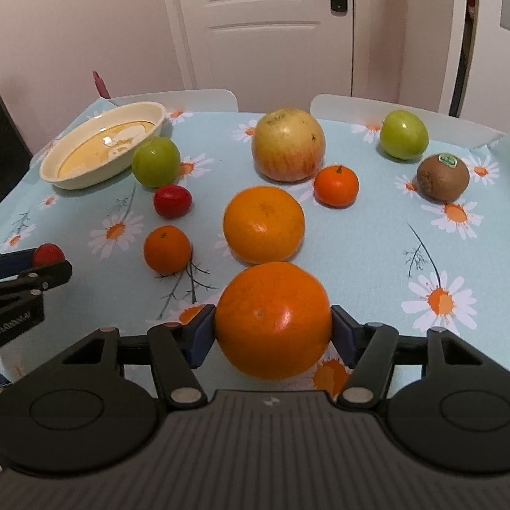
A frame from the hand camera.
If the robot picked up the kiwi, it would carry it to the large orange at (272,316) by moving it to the left in the frame.
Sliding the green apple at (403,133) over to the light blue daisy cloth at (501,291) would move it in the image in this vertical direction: down.
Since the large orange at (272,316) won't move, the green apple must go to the left in the image to meet it.
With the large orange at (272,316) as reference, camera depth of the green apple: farther.
